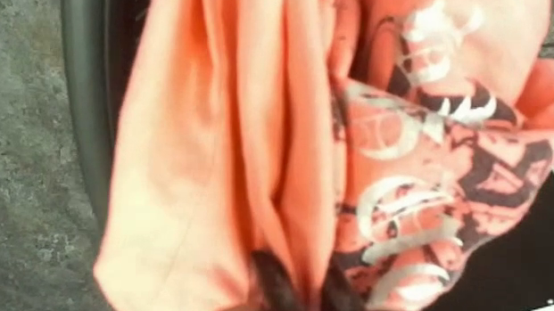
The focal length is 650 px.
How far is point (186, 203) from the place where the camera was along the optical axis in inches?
6.75

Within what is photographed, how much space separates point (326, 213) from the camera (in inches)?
6.37

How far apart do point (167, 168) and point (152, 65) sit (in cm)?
2.8

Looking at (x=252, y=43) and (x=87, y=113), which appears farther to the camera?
(x=87, y=113)

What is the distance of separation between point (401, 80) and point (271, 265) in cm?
7.1

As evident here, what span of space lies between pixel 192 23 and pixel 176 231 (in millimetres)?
57

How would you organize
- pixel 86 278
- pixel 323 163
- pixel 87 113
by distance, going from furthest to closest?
pixel 86 278 > pixel 87 113 > pixel 323 163

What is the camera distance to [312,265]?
0.515 feet

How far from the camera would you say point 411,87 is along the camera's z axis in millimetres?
194

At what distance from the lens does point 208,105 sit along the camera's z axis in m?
0.18

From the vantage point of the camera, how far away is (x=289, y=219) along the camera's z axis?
164mm

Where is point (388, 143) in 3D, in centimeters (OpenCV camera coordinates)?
(2.8, -0.3, 18.0)

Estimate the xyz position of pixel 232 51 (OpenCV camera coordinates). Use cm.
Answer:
(-1.2, -2.8, 17.8)

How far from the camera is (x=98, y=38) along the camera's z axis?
24.5cm

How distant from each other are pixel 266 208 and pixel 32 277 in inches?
71.28

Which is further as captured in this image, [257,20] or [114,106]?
[114,106]

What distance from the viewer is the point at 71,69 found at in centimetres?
25.4

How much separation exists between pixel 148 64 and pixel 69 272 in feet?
5.79

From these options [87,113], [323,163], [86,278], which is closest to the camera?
[323,163]

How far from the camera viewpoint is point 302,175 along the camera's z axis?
0.17 meters

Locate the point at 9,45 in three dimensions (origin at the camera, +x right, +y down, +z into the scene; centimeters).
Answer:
(-55.3, -23.1, 131.5)

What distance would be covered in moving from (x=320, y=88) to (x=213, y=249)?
0.162 feet

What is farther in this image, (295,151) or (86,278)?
(86,278)
